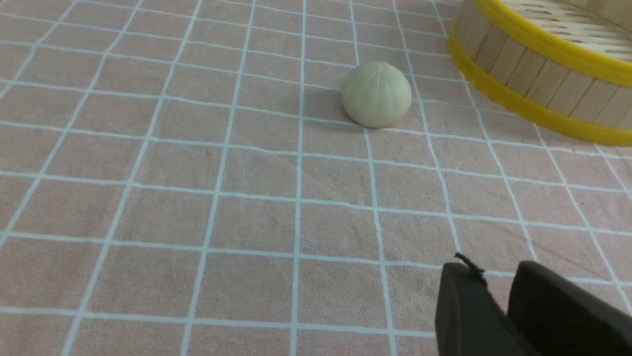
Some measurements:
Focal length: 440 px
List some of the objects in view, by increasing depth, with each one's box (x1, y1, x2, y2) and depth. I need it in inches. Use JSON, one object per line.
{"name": "pale green round object", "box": [341, 62, 412, 128], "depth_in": 12.5}
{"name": "yellow bamboo basket", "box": [449, 0, 632, 146], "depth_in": 13.2}

